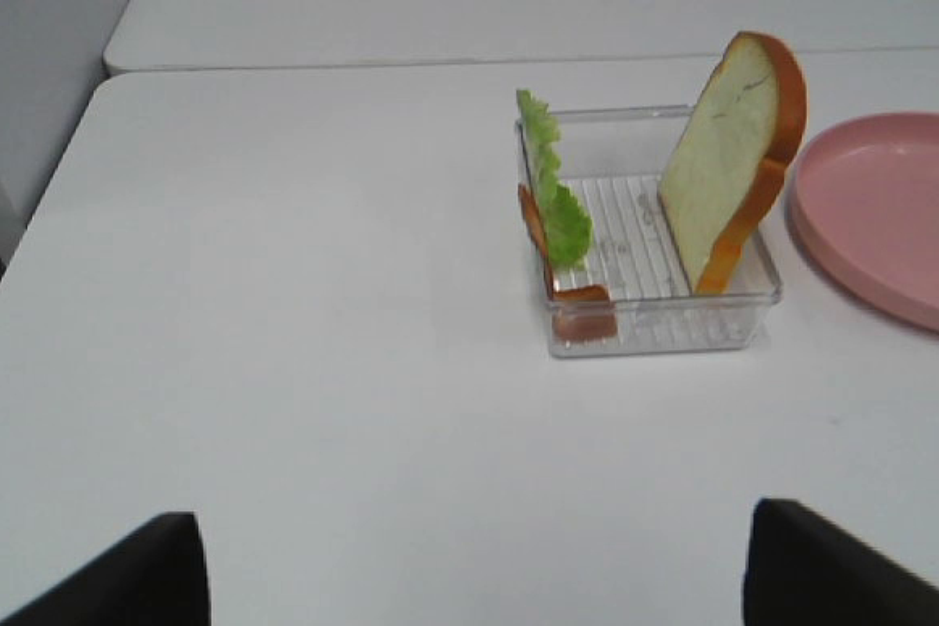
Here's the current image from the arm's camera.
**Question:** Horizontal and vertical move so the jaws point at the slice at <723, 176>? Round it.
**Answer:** 16 cm right, then 0 cm up.

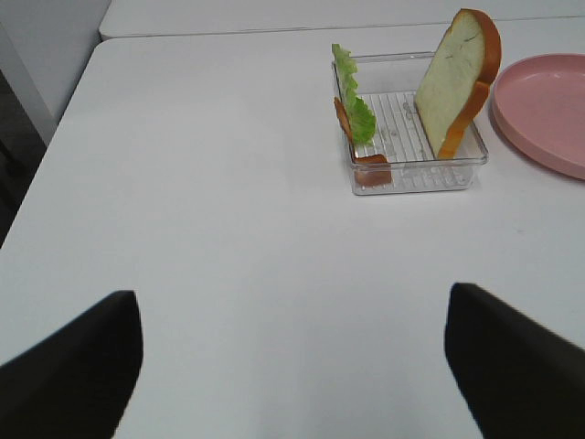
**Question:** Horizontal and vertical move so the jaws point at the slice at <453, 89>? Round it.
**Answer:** 17 cm right, then 1 cm up.

